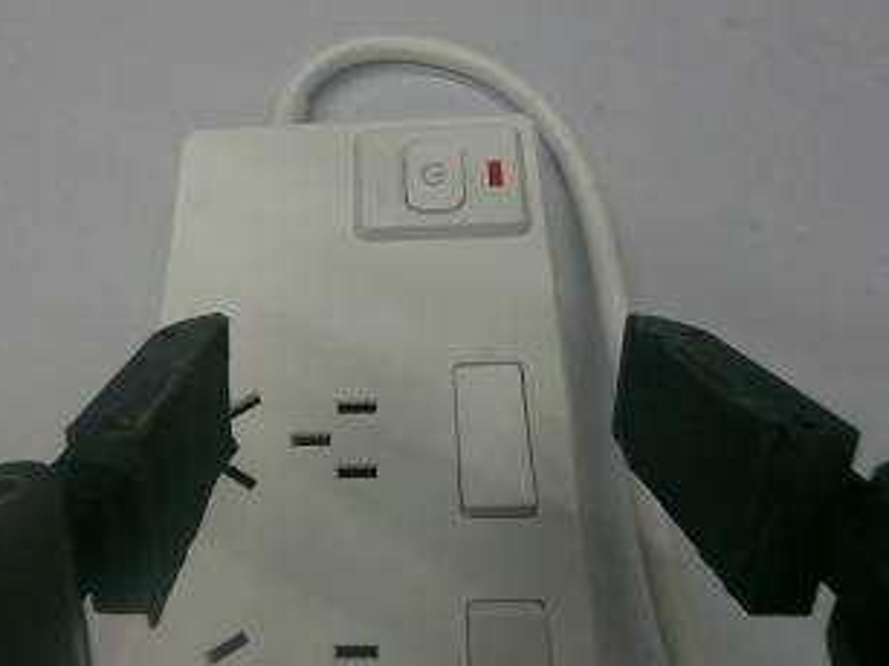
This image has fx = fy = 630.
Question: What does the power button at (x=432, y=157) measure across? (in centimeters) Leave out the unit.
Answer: 1.2

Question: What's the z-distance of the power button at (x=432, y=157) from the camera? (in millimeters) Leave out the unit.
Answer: 144

